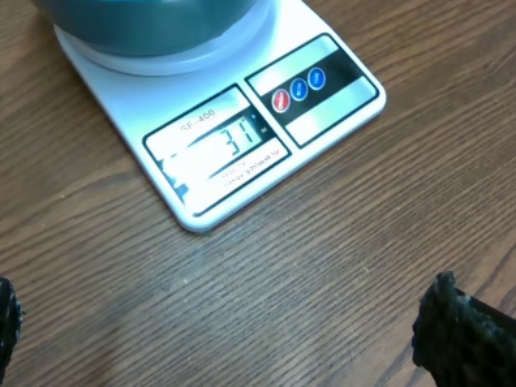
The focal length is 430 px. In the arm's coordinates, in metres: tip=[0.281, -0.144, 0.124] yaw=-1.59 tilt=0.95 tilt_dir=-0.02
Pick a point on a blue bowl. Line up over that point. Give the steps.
Blue bowl: pixel (162, 21)
Where the gripper would land: (221, 345)
Gap right in the picture ≈ -0.030 m
Gap up in the picture ≈ 0.131 m
Picture right, in the arm's axes = (cos(yaw), sin(yaw)) = (cos(-1.59), sin(-1.59)) = (-0.019, -1.000)
Picture up, in the arm's axes = (-sin(yaw), cos(yaw)) = (1.000, -0.019)
Move = gap right * picture right + gap up * picture up = -0.030 * (-0.019, -1.000) + 0.131 * (1.000, -0.019) = (0.132, 0.028) m
New position = tip + move = (0.281, -0.144) + (0.132, 0.028) = (0.413, -0.116) m
Length of the move = sqrt(0.132^2 + 0.028^2) = 0.135 m
Lined up before moving (within 0.02 m)? 0.135 >= 0.02, so no
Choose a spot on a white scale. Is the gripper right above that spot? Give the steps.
White scale: pixel (228, 111)
Where the gripper would land: (221, 345)
Gap right in the picture ≈ 0.003 m
Gap up in the picture ≈ 0.125 m
Picture right, in the arm's axes = (cos(yaw), sin(yaw)) = (cos(-1.59), sin(-1.59)) = (-0.019, -1.000)
Picture up, in the arm's axes = (-sin(yaw), cos(yaw)) = (1.000, -0.019)
Move = gap right * picture right + gap up * picture up = 0.003 * (-0.019, -1.000) + 0.125 * (1.000, -0.019) = (0.125, -0.005) m
New position = tip + move = (0.281, -0.144) + (0.125, -0.005) = (0.406, -0.149) m
Length of the move = sqrt(0.125^2 + (-0.005)^2) = 0.125 m
Lined up (within 0.02 m)? 0.125 >= 0.02, so no
